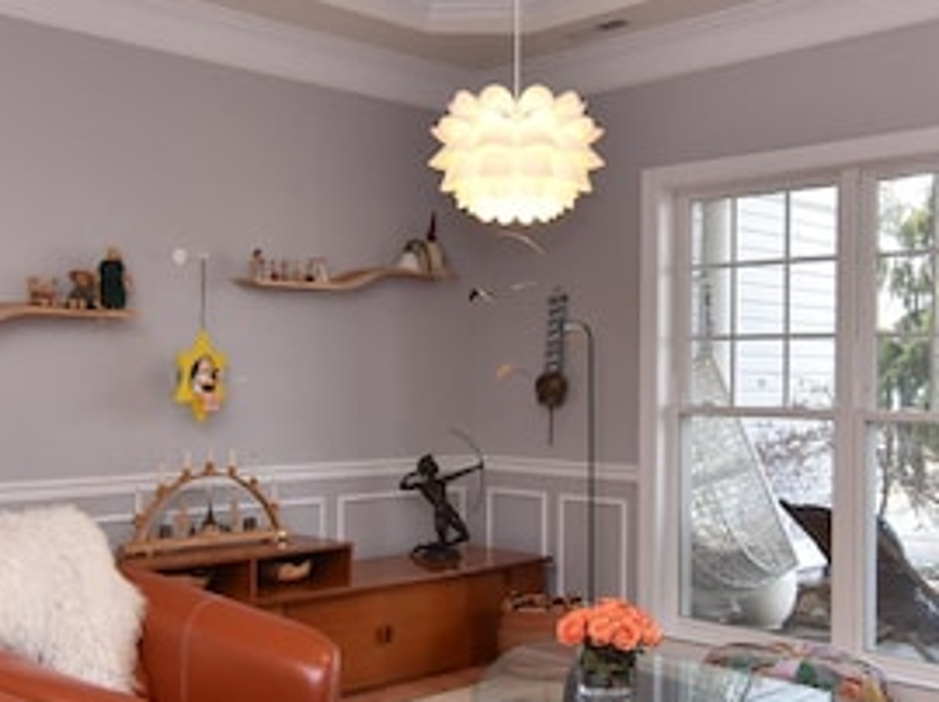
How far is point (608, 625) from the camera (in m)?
3.09
